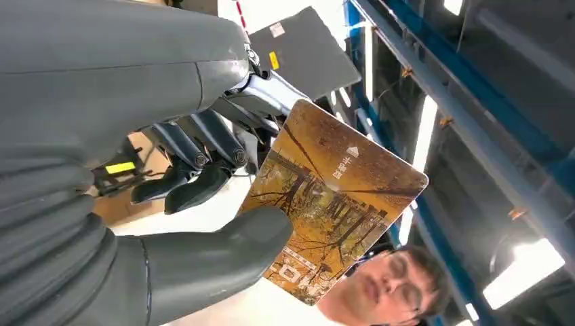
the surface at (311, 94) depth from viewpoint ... 53.3 cm
